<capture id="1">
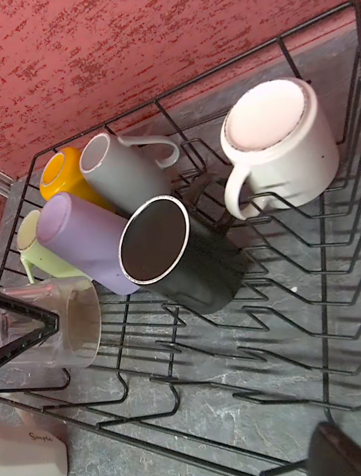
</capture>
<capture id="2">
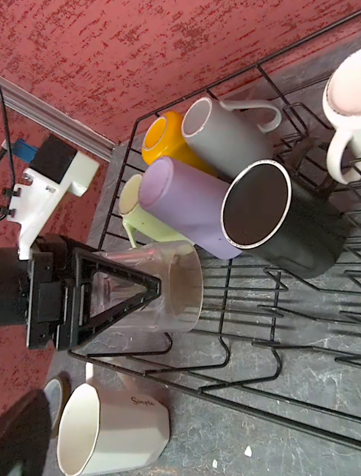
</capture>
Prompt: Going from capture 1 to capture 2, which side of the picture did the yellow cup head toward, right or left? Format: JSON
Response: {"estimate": "right"}

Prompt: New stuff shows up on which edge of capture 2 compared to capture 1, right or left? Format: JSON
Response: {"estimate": "left"}

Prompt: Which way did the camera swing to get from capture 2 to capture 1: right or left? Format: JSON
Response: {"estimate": "right"}

